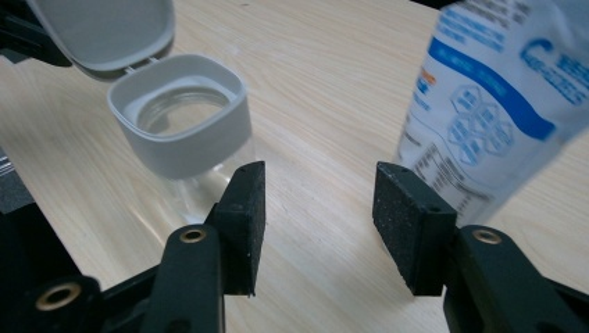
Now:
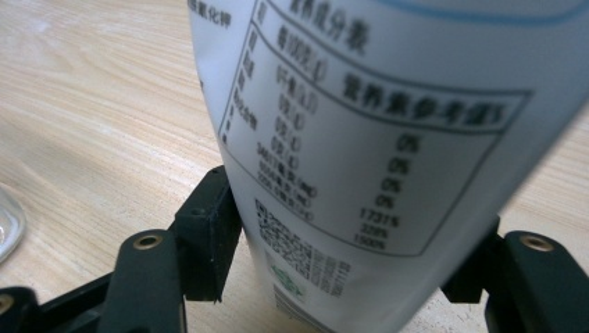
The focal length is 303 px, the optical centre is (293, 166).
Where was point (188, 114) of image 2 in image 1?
[333, 131]
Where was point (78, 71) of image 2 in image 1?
[263, 89]
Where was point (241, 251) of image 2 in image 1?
[367, 219]
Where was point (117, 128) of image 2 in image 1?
[292, 133]
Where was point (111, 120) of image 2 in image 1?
[288, 127]
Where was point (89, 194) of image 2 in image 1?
[283, 172]
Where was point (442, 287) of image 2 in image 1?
on the gripper
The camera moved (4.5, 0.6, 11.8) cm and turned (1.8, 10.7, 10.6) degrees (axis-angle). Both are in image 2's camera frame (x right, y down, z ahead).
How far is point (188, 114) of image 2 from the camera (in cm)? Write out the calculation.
Same point in image 1: (333, 131)
Lens distortion: small
With the camera's turn undone = (333, 131) rotated by (-1.8, -10.7, -10.6) degrees = (270, 139)
Shift in x = 270 - 188 = 82 px
Pixels from centre = 270 - 293 = -23 px
Depth = (focal length · move right - pixels from centre · move ahead) / shift = (303 · 4.5 - (-23) · 11.8) / 82 = (1363.5 - (-271.4)) / 82 = 1634.9 / 82 = 19.9 cm
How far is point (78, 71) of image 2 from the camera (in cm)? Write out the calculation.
Same point in image 1: (263, 89)
Lens distortion: small
With the camera's turn undone = (263, 89) rotated by (-1.8, -10.7, -10.6) degrees = (191, 108)
Shift in x = 191 - 78 = 113 px
Pixels from centre = 191 - 293 = -102 px
Depth = (focal length · move right - pixels from centre · move ahead) / shift = (303 · 4.5 - (-102) · 11.8) / 113 = (1363.5 - (-1203.6)) / 113 = 2567.1 / 113 = 22.7 cm
